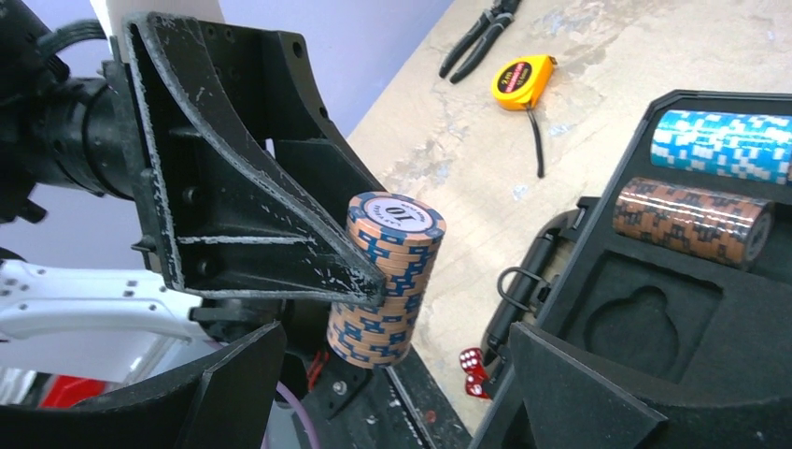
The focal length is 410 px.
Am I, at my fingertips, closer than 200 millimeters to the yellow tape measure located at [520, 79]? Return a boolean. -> false
